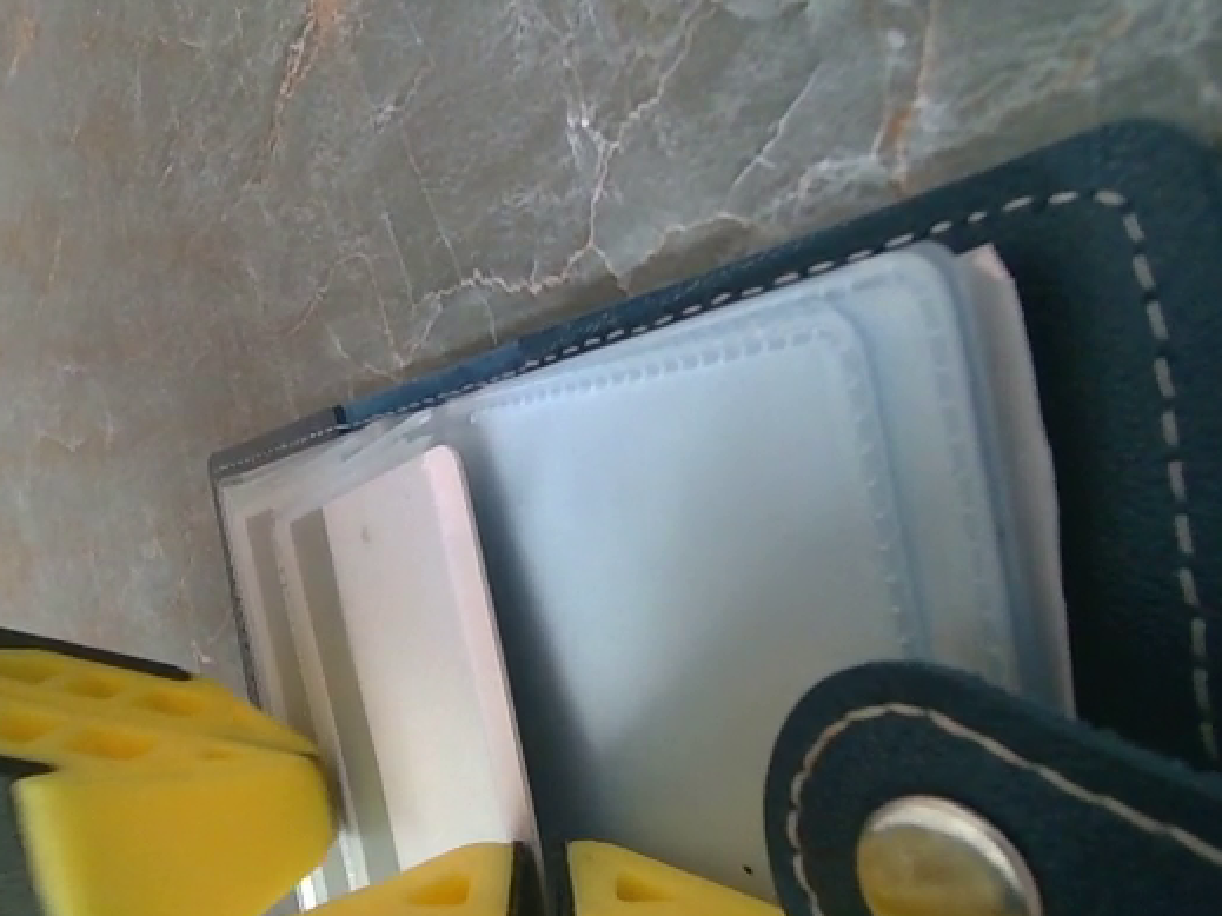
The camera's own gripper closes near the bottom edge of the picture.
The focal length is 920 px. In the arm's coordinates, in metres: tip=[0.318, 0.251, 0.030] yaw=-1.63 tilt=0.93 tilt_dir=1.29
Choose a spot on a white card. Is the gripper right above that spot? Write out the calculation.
White card: pixel (417, 665)
Spot straight below the gripper: (548, 884)
Gap right in the picture ≈ -0.023 m
Gap up in the picture ≈ 0.017 m
Picture right, in the arm's axes = (cos(yaw), sin(yaw)) = (cos(-1.63), sin(-1.63)) = (-0.059, -0.998)
Picture up, in the arm's axes = (-sin(yaw), cos(yaw)) = (0.998, -0.059)
Move = gap right × picture right + gap up × picture up = -0.023 × (-0.059, -0.998) + 0.017 × (0.998, -0.059) = (0.018, 0.022) m
Goal = tip + move = (0.318, 0.251) + (0.018, 0.022) = (0.336, 0.273) m
Length of the move = √(0.018² + 0.022²) = 0.028 m
Lined up (within 0.02 m)? 0.028 ≥ 0.02, so no
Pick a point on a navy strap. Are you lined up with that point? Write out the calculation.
Navy strap: pixel (1100, 782)
Spot straight below the gripper: (548, 884)
Gap right in the picture ≈ 0.049 m
Gap up in the picture ≈ 0.035 m
Picture right, in the arm's axes = (cos(yaw), sin(yaw)) = (cos(-1.63), sin(-1.63)) = (-0.059, -0.998)
Picture up, in the arm's axes = (-sin(yaw), cos(yaw)) = (0.998, -0.059)
Move = gap right × picture right + gap up × picture up = 0.049 × (-0.059, -0.998) + 0.035 × (0.998, -0.059) = (0.032, -0.051) m
Goal = tip + move = (0.318, 0.251) + (0.032, -0.051) = (0.350, 0.200) m
Length of the move = √(0.032² + (-0.051)²) = 0.060 m
Lined up (within 0.02 m)? 0.060 ≥ 0.02, so no
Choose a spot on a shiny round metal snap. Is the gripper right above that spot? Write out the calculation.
Shiny round metal snap: pixel (947, 888)
Spot straight below the gripper: (548, 884)
Gap right in the picture ≈ 0.043 m
Gap up in the picture ≈ 0.028 m
Picture right, in the arm's axes = (cos(yaw), sin(yaw)) = (cos(-1.63), sin(-1.63)) = (-0.059, -0.998)
Picture up, in the arm's axes = (-sin(yaw), cos(yaw)) = (0.998, -0.059)
Move = gap right × picture right + gap up × picture up = 0.043 × (-0.059, -0.998) + 0.028 × (0.998, -0.059) = (0.025, -0.045) m
Goal = tip + move = (0.318, 0.251) + (0.025, -0.045) = (0.343, 0.206) m
Length of the move = √(0.025² + (-0.045)²) = 0.051 m
Lined up (within 0.02 m)? 0.051 ≥ 0.02, so no
